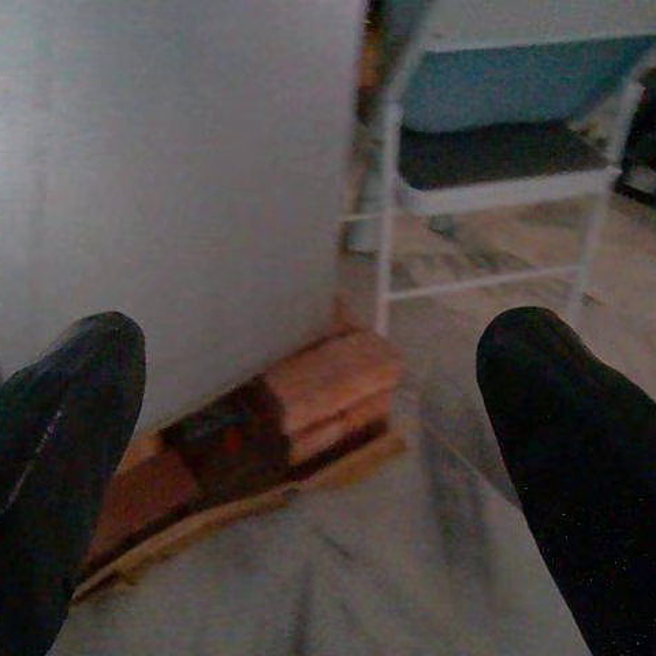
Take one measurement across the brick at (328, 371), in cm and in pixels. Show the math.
Physical span ~ 9.6 cm
Edge pixels: (318, 347), (345, 407)
Span in pixels = sqrt((345 - 318)**2 + (407 - 347)**2) = 66 px
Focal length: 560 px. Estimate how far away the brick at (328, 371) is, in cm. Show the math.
Distance from the camera = focal length * physical span / span in pixels = 560 * 9.6 / 66 = 81.5 cm
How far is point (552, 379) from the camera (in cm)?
8.0
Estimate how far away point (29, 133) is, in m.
0.418
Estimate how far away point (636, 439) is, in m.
0.067
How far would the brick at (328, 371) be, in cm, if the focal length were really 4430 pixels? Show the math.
Distance from the camera = focal length * physical span / span in pixels = 4430 * 9.6 / 66 = 644.4 cm
